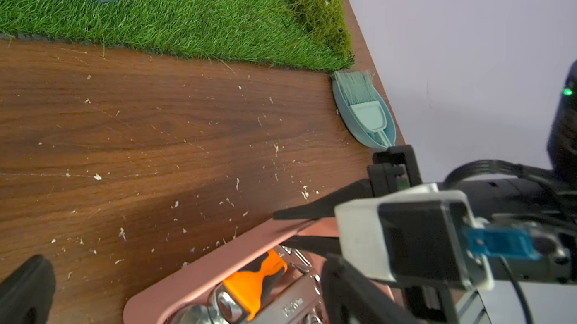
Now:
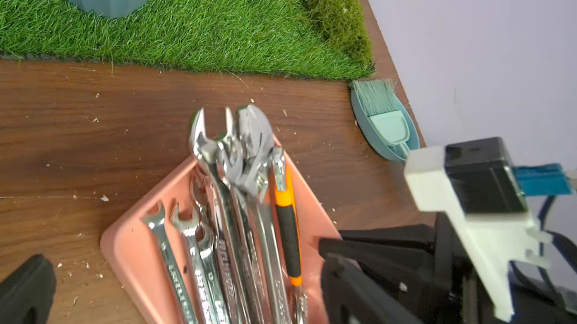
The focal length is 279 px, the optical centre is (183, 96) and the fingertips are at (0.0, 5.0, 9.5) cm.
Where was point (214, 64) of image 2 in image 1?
[203, 51]
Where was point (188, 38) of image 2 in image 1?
[178, 24]
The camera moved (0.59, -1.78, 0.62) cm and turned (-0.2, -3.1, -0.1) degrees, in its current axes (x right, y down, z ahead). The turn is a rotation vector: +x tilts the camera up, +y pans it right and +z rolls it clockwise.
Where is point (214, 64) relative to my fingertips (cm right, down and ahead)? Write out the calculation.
Match in image 1: (203, 51)
Lens distortion: small
Without the rotation = (203, 51) rotated by (0.2, 3.1, 0.1) degrees = (218, 50)
Shift in y = 50 - 64 = -14 px
Pixels from centre = 50 - 96 = -46 px
Depth = (focal length * move down - pixels from centre * move ahead) / shift = (279 * (-1.78) - (-46) * 0.62) / (-14) = (-496.62 - (-28.52)) / (-14) = -468.1 / (-14) = 33.4 cm
Right of the camera: about 3.7 cm
Down from the camera: about -3.6 cm
Offset = (right, down, depth) - fingertips = (3.7, -3.6, 33.4) - (0.0, 5.0, 9.5) = (3.7, -8.6, 23.9) cm
Would closing now pinch that exact spot? no
